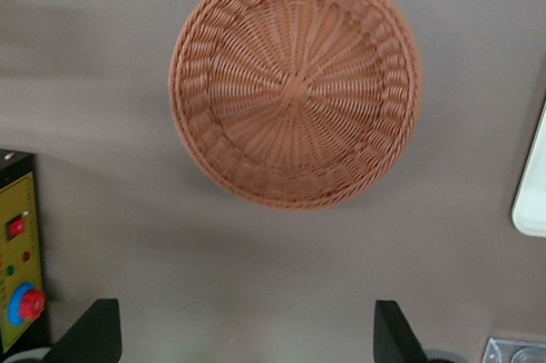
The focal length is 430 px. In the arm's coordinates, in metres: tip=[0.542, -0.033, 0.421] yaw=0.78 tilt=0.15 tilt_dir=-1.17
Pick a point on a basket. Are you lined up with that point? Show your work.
Basket: at (295, 81)
Where the gripper would land: (288, 113)
Gap right in the picture ≈ 0.010 m
Gap up in the picture ≈ 0.040 m
Picture right, in the arm's axes = (cos(yaw), sin(yaw)) = (cos(0.78), sin(0.78)) = (0.711, 0.703)
Picture up, in the arm's axes = (-sin(yaw), cos(yaw)) = (-0.703, 0.711)
Move = gap right * picture right + gap up * picture up = 0.010 * (0.711, 0.703) + 0.040 * (-0.703, 0.711) = (-0.021, 0.035) m
New position = tip + move = (0.542, -0.033) + (-0.021, 0.035) = (0.521, 0.002) m
Distance to move = sqrt((-0.021)^2 + 0.035^2) = 0.041 m
Lined up (within 0.02 m)? 0.041 >= 0.02, so no
